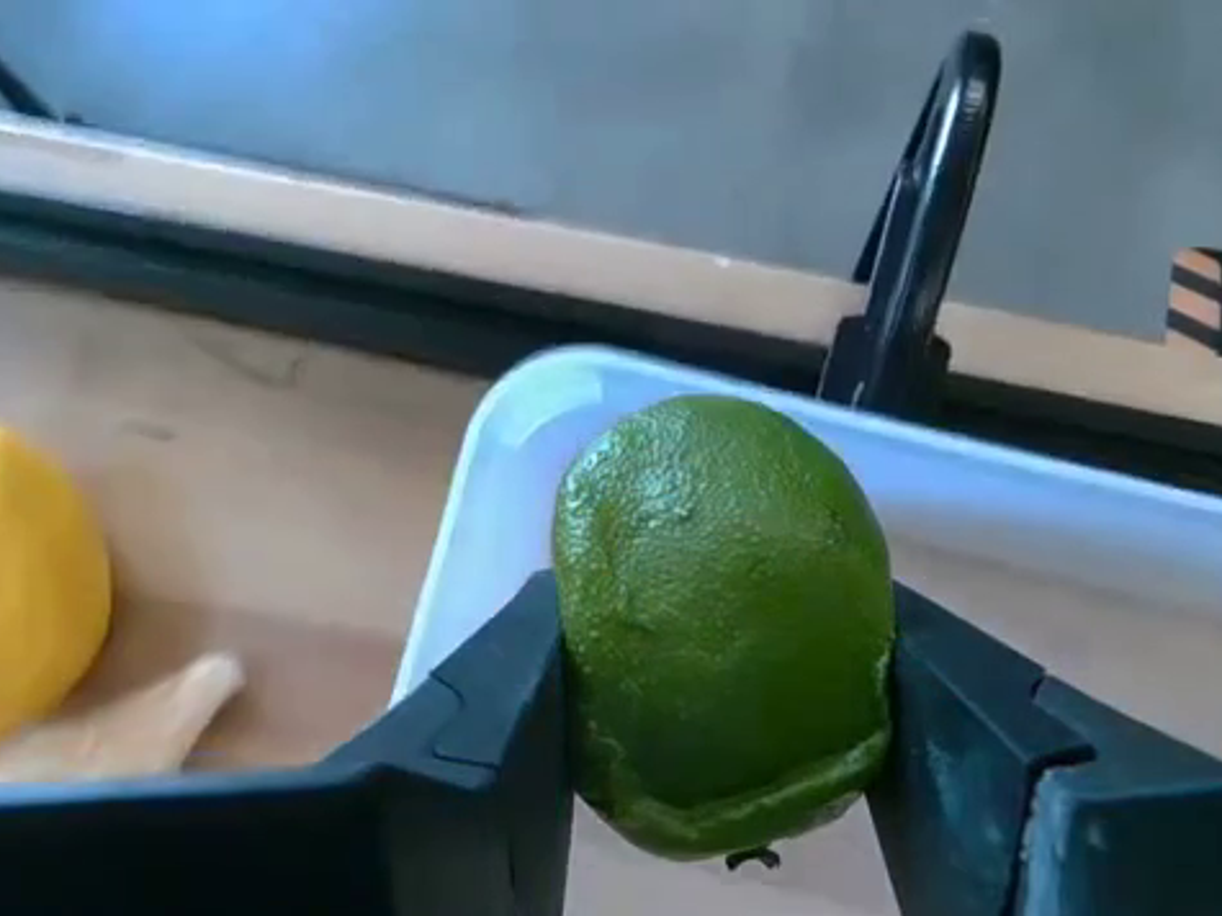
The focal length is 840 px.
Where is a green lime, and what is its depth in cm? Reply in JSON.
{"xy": [721, 618], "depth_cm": 8.2}
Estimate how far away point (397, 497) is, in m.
0.202
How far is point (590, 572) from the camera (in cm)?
8.6
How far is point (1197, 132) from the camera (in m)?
1.113
